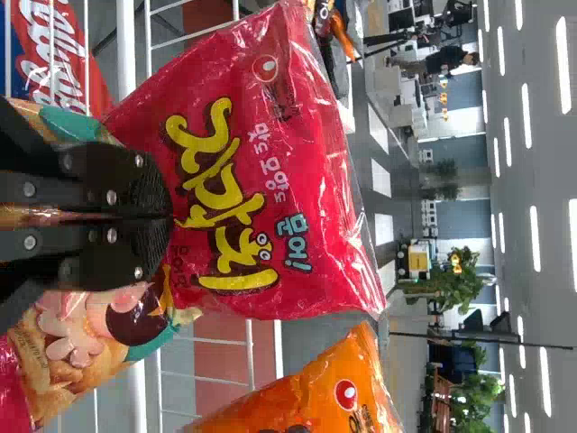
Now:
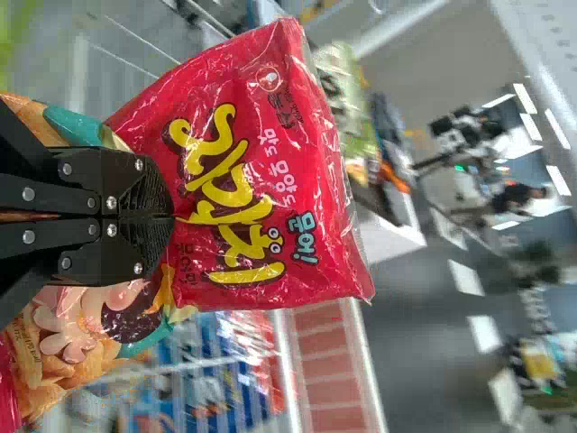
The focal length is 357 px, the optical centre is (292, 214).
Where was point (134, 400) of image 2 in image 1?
out of view
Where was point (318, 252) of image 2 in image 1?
moved
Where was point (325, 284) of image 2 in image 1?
moved
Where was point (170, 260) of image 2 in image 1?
moved
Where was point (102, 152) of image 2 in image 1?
on the gripper
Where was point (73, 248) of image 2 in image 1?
on the gripper
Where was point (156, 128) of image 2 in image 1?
moved
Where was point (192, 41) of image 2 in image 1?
out of view
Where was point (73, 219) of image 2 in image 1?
on the gripper
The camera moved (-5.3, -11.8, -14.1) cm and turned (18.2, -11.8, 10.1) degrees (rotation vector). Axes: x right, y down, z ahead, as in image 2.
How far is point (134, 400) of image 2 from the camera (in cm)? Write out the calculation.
Match in image 1: out of view, so can't triangulate
Depth ~ 38.8 cm
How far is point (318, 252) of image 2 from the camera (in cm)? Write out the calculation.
Match in image 1: it moved, so can't triangulate
Depth ~ 15.9 cm
